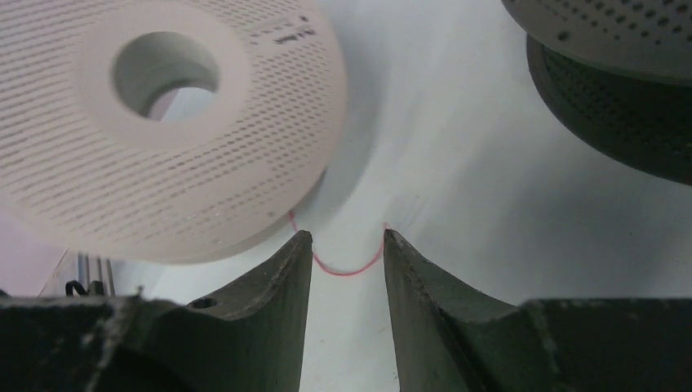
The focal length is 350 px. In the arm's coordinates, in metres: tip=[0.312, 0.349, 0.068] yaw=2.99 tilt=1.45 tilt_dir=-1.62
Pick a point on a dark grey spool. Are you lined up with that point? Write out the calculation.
Dark grey spool: pixel (620, 122)
Spot straight below the gripper: (412, 270)
Offset right in the picture ~ 0.106 m
Offset up in the picture ~ 0.041 m
Picture right, in the arm's axes = (cos(yaw), sin(yaw)) = (cos(2.99), sin(2.99)) = (-0.989, 0.151)
Picture up, in the arm's axes = (-sin(yaw), cos(yaw)) = (-0.151, -0.989)
Move = offset right * picture right + offset up * picture up = 0.106 * (-0.989, 0.151) + 0.041 * (-0.151, -0.989) = (-0.111, -0.025) m
New position = tip + move = (0.312, 0.349) + (-0.111, -0.025) = (0.201, 0.324) m
Length of the move = sqrt((-0.111)**2 + (-0.025)**2) = 0.114 m
Lined up (within 0.02 m)? 0.114 >= 0.02, so no
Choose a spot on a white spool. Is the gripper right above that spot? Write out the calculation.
White spool: pixel (204, 164)
Spot straight below the gripper: (412, 270)
Offset right in the picture ~ -0.062 m
Offset up in the picture ~ 0.044 m
Picture right, in the arm's axes = (cos(yaw), sin(yaw)) = (cos(2.99), sin(2.99)) = (-0.989, 0.151)
Picture up, in the arm's axes = (-sin(yaw), cos(yaw)) = (-0.151, -0.989)
Move = offset right * picture right + offset up * picture up = -0.062 * (-0.989, 0.151) + 0.044 * (-0.151, -0.989) = (0.055, -0.053) m
New position = tip + move = (0.312, 0.349) + (0.055, -0.053) = (0.367, 0.296) m
Length of the move = sqrt(0.055**2 + (-0.053)**2) = 0.076 m
Lined up (within 0.02 m)? 0.076 >= 0.02, so no
